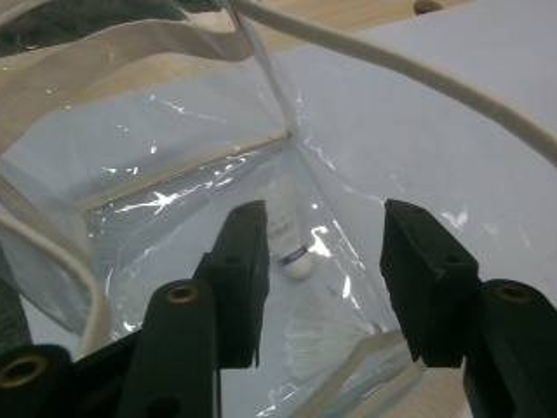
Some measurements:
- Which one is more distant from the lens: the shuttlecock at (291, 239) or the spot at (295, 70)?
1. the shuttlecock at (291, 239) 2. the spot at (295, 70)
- 2
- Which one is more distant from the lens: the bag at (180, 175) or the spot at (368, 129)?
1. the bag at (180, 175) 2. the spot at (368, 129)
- 2
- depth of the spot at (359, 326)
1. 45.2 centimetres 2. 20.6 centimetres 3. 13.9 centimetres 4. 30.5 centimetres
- 4
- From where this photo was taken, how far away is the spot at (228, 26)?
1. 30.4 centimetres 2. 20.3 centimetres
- 2
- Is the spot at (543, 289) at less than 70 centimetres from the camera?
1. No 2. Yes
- 2
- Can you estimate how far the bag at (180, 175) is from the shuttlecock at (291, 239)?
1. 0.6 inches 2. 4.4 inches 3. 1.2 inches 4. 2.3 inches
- 2
